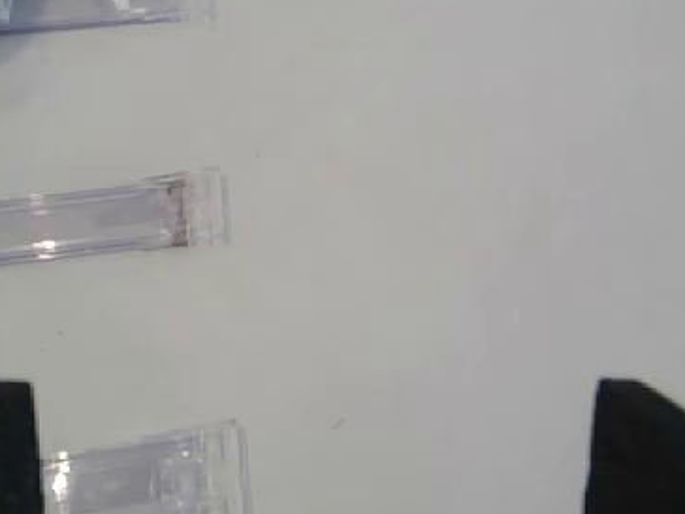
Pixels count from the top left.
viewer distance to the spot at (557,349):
34 cm
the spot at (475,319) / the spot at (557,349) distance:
3 cm
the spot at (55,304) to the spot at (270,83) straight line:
14 cm
